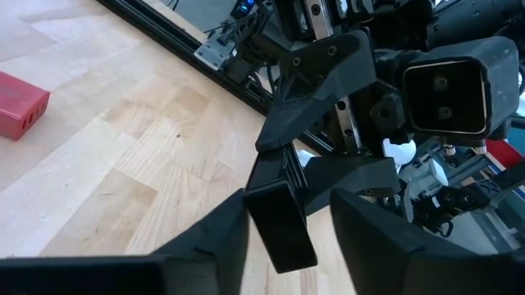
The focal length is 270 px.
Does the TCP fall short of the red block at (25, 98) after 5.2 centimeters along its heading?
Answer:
yep
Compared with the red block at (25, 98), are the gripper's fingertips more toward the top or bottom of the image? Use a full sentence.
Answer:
The gripper's fingertips are closer to the bottom edge than the red block at (25, 98).
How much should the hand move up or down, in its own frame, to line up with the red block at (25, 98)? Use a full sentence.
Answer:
The TCP, moving up or down in the tool frame to center on the red block at (25, 98), needs to go 2.1 centimeters up.
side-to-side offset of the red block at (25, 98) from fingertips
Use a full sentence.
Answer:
The left/right gap between the gripper fingers and the red block at (25, 98) measures 20.7 centimeters to the left.
